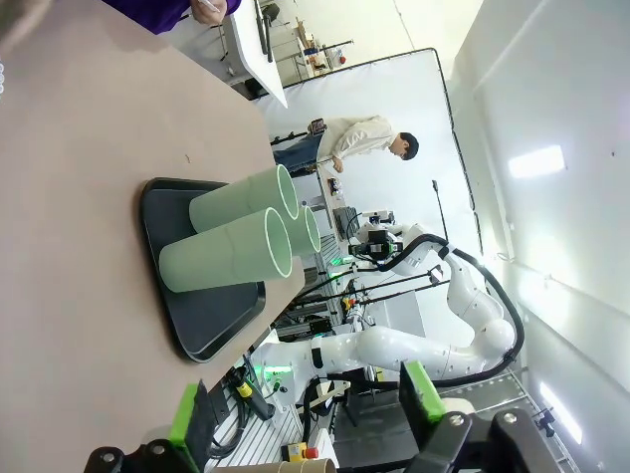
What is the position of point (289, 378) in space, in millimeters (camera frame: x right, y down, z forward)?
(-67, 374, 900)

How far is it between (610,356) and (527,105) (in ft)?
7.646

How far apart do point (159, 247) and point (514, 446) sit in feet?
1.453

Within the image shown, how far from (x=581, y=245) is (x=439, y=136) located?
1.580m

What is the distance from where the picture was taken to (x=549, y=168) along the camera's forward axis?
2712mm

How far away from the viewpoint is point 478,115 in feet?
12.530

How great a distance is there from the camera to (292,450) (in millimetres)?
895

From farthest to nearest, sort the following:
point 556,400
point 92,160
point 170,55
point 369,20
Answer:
point 369,20, point 556,400, point 170,55, point 92,160

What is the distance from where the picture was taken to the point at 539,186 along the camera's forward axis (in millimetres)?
2927

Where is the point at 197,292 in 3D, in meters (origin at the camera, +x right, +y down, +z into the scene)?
(-0.172, 0.081, 0.506)

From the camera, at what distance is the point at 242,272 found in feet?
1.332

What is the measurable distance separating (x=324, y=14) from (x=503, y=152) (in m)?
2.587

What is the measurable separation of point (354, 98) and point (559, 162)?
1875 millimetres

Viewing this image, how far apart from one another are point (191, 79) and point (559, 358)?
388.0 cm

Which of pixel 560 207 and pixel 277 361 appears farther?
pixel 560 207

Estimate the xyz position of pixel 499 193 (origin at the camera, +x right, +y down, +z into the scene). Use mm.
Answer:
(2099, -494, 3747)

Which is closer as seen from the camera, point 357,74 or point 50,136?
point 50,136

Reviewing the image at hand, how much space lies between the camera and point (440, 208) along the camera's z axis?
3098 mm

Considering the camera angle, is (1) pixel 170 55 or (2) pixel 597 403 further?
(2) pixel 597 403

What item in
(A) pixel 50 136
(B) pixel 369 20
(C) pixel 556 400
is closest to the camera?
(A) pixel 50 136

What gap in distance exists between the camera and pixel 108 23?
0.386m

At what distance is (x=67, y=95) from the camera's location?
30.4 cm

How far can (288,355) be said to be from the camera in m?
0.928
